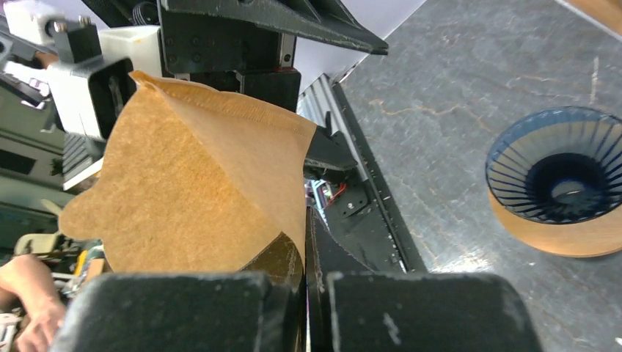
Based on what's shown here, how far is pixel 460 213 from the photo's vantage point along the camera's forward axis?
0.464m

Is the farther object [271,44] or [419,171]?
[419,171]

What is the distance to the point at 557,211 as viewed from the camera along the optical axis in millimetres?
257

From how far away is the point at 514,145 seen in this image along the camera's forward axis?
0.275m

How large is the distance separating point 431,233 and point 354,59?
0.477m

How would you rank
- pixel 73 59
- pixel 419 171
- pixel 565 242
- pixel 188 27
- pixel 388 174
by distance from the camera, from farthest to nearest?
pixel 388 174
pixel 419 171
pixel 565 242
pixel 188 27
pixel 73 59

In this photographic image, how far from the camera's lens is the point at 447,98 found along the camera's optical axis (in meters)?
0.544

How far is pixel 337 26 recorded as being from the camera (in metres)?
0.178

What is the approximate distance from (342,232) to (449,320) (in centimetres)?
57.7

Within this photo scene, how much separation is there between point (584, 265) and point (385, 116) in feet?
1.274

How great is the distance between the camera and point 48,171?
432.9cm

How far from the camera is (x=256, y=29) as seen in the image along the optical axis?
0.696 ft

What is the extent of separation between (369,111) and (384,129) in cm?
6.7

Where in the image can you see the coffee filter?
(191, 197)

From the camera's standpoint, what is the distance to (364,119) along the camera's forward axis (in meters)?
0.669

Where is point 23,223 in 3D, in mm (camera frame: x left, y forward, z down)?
(4115, 4494, 669)

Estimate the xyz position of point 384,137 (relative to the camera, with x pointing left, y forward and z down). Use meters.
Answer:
(-0.145, 0.613, -0.076)

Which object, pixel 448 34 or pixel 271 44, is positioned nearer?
pixel 271 44
